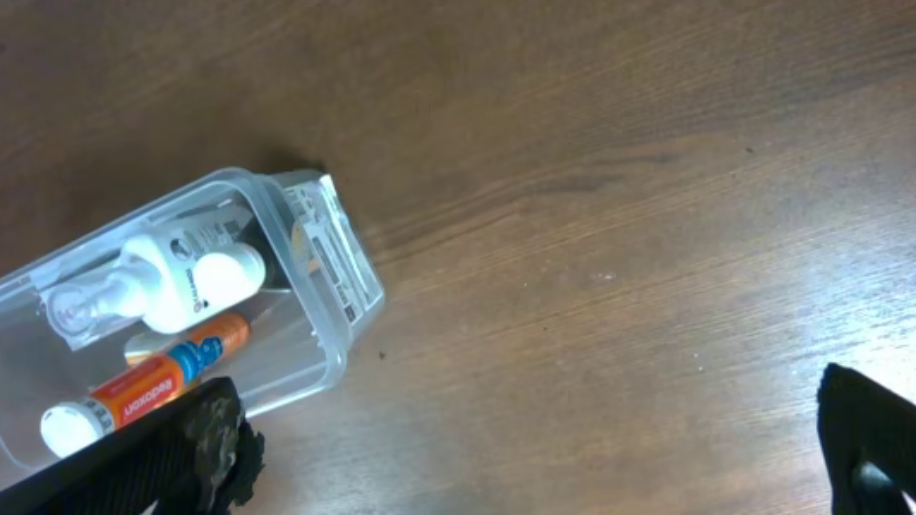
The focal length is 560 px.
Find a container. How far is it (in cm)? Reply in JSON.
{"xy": [26, 375], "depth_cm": 44.8}
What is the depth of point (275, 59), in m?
0.380
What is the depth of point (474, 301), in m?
0.392
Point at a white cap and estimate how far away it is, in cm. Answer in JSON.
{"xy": [229, 272], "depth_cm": 28.5}
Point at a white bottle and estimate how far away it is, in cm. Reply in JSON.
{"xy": [148, 290], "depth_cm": 30.1}
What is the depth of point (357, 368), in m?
0.419
